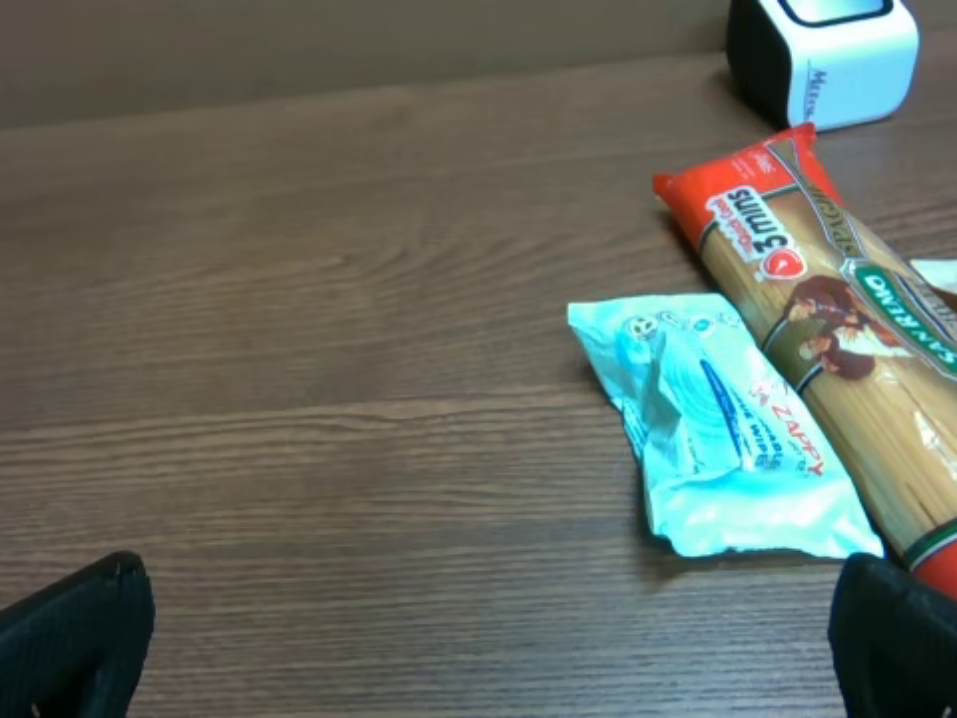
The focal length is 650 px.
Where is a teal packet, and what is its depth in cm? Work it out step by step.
Position in the image: (748, 485)
Opposite edges: (642, 468), (799, 395)
Size in the image = √((799 - 642)² + (468 - 395)²) = 173 px
True size ≈ 6.8 cm
Distance from the camera = focal length · true size / size in the image = 650 · 6.8 / 173 = 25.5 cm
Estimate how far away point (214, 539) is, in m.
0.267
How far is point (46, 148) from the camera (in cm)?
56.4
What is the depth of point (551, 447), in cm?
28.3
